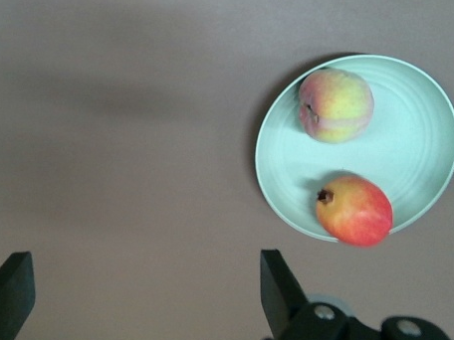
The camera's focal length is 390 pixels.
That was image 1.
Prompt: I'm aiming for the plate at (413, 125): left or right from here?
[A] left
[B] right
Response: B

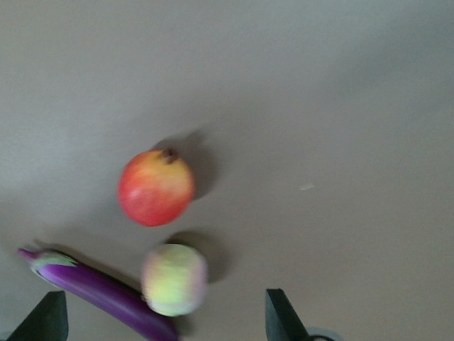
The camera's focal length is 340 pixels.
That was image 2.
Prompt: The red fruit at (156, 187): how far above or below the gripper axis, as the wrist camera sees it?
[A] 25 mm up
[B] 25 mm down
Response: A

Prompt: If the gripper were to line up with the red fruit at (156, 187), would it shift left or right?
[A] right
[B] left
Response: B

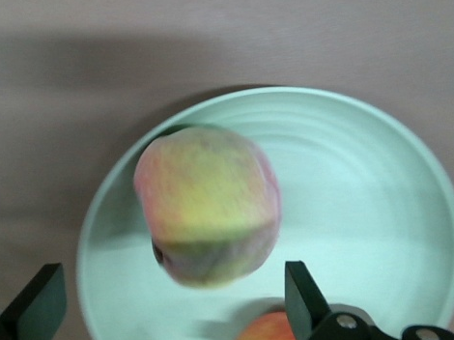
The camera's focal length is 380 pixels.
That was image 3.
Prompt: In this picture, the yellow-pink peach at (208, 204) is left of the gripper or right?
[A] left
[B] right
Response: B

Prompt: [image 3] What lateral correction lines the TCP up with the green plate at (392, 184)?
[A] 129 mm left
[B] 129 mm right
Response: B

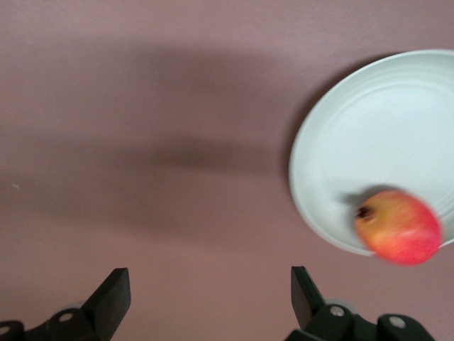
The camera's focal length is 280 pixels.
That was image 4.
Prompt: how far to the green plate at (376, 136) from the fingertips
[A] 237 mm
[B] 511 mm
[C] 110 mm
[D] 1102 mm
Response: A

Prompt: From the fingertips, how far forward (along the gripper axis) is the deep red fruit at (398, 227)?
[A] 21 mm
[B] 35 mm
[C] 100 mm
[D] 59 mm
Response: C

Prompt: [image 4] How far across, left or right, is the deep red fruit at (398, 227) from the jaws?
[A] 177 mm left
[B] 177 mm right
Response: B

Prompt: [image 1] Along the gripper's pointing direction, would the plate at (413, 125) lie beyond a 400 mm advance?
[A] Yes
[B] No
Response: B

